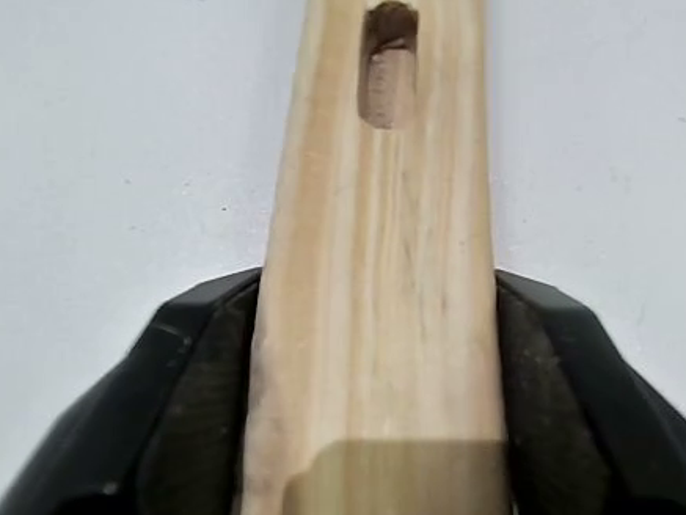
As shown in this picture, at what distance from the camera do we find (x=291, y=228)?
8.5cm

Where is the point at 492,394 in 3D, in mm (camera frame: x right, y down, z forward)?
(23, 21, 73)

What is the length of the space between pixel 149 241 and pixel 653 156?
0.116m

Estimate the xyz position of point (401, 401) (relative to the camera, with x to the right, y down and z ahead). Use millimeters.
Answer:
(9, 22, 71)

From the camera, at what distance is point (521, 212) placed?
0.104 metres

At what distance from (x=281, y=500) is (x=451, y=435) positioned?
2.6 cm

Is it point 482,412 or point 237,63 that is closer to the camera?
point 482,412

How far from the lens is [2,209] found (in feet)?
0.363

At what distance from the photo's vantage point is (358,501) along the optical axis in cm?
6.6

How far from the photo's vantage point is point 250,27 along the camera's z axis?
12.4 cm

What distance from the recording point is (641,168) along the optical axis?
106 millimetres

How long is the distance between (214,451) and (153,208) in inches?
2.39

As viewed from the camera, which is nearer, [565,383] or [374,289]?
[565,383]

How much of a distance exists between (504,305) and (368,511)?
38mm

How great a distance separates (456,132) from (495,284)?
3.1cm

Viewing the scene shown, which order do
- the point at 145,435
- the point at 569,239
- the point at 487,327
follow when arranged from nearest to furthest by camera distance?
1. the point at 145,435
2. the point at 487,327
3. the point at 569,239

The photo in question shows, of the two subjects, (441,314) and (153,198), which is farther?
(153,198)

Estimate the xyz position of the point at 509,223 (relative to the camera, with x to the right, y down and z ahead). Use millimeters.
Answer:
(37, -8, 103)

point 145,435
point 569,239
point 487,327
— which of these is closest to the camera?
point 145,435

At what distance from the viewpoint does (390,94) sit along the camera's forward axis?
0.334 feet

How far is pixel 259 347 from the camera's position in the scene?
7.8cm

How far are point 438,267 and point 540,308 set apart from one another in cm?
1.8

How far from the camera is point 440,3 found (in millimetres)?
102
